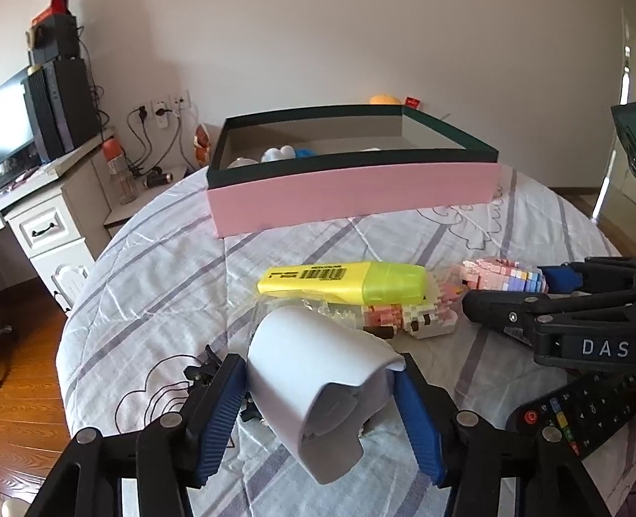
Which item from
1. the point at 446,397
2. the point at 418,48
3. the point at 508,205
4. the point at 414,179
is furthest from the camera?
the point at 418,48

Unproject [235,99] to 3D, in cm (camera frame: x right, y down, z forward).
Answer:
(-34.5, -68.0, 114.6)

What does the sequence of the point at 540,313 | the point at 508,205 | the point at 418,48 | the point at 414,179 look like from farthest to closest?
1. the point at 418,48
2. the point at 508,205
3. the point at 414,179
4. the point at 540,313

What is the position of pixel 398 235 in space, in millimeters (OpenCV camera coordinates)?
(64, -19, 241)

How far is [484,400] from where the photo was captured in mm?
124

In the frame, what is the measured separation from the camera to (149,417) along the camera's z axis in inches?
4.85

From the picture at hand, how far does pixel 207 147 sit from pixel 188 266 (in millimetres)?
1101

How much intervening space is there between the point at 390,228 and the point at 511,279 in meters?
0.122

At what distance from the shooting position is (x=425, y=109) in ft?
4.470

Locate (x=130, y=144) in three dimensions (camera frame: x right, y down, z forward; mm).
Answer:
(-827, -524, 1106)

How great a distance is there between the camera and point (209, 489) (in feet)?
0.318

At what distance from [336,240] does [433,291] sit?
0.327ft

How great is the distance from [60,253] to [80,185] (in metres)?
0.240

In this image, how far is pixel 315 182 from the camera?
0.796ft

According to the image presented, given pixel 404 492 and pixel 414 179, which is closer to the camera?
pixel 404 492

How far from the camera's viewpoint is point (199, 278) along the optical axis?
0.209m

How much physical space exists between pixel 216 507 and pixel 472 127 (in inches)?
73.49

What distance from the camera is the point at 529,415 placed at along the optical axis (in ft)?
0.339

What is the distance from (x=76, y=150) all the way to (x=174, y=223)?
0.918m

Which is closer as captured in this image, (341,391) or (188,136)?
(341,391)

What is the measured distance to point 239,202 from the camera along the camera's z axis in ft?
0.784

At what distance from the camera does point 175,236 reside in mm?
255
